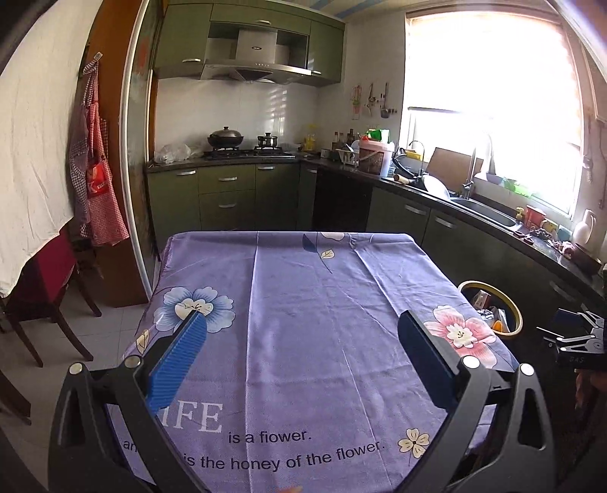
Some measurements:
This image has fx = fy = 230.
The depth of the tabletop at column 311, row 303 is 38.8 centimeters.
Behind point column 409, row 429, at a greater camera distance, sits point column 298, row 273, by 28.3 centimeters.
The photo places point column 135, row 130 at a depth of 107.0 centimeters.
The estimated distance from the tabletop at column 311, row 303 to point column 320, row 166 is 147.1 centimeters.
Of point column 320, row 166 and point column 131, row 225, the one nearer the lens is point column 131, row 225.
In the comparison between point column 202, row 59 and point column 236, row 265, the closer to the camera is point column 236, row 265.
The estimated distance from point column 131, row 225 to point column 298, row 273 is 105.8 centimeters.
